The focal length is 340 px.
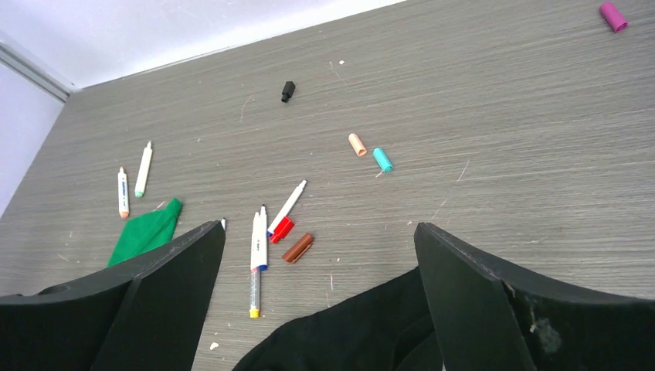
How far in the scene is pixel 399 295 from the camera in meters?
0.319

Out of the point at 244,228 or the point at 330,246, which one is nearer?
the point at 330,246

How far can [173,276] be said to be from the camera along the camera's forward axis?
0.101m

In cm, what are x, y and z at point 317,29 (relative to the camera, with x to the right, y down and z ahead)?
(-1.1, -27.1, 56.4)

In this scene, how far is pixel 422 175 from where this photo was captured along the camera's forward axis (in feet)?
1.228

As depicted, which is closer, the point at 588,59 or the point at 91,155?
the point at 588,59

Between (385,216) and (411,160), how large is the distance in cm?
7.5

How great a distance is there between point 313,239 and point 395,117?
185mm

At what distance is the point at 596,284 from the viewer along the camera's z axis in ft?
0.896

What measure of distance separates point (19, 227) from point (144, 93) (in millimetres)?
342

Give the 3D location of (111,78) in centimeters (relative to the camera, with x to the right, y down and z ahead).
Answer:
(-49.7, -26.0, 77.6)

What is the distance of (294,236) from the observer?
0.399 metres

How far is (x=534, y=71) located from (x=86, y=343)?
1.511 ft

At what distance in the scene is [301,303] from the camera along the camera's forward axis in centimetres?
35.8

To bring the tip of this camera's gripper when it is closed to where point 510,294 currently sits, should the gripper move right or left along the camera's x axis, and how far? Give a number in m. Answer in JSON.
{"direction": "right", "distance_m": 0.045}

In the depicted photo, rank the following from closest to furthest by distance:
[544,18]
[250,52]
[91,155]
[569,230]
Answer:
[569,230] → [544,18] → [250,52] → [91,155]

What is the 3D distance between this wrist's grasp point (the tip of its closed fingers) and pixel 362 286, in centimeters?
21.5

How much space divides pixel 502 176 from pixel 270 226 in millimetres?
264

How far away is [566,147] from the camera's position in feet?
1.086

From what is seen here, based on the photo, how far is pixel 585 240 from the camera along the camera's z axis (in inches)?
11.41

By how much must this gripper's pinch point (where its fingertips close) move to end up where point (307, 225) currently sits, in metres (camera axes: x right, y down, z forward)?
(-0.017, 0.024, 0.250)

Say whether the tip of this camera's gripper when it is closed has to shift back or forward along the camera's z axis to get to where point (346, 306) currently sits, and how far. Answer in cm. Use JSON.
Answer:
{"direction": "forward", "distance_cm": 18.5}

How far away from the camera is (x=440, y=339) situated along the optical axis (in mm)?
119

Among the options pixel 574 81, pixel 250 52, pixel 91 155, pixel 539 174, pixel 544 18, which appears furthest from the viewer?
pixel 91 155

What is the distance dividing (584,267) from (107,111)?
2.722 ft

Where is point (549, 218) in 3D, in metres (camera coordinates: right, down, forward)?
(0.210, 0.027, 0.308)
